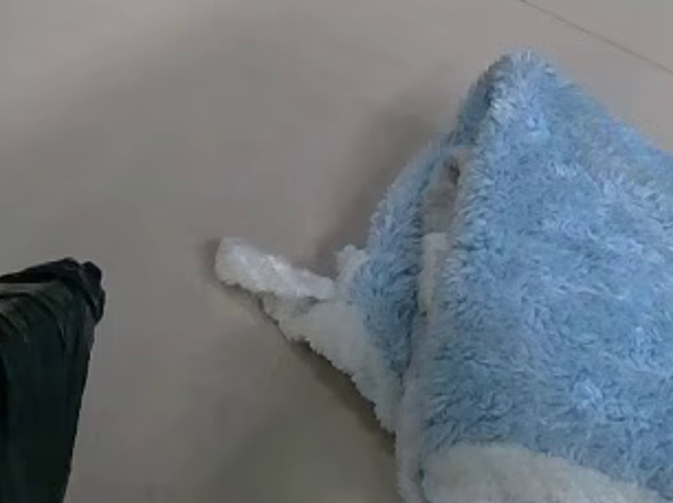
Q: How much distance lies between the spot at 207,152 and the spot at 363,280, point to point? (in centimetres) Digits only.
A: 6.2
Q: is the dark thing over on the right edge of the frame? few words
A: No, it's on the left
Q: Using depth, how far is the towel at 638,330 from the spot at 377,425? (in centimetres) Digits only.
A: 5.3
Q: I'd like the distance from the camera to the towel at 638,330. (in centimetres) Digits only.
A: 16.9
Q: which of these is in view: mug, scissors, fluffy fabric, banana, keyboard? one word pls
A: Fabric
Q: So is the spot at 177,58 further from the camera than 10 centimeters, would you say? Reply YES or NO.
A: YES.
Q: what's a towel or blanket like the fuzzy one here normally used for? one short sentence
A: It's normally used for drying off or keeping warm.
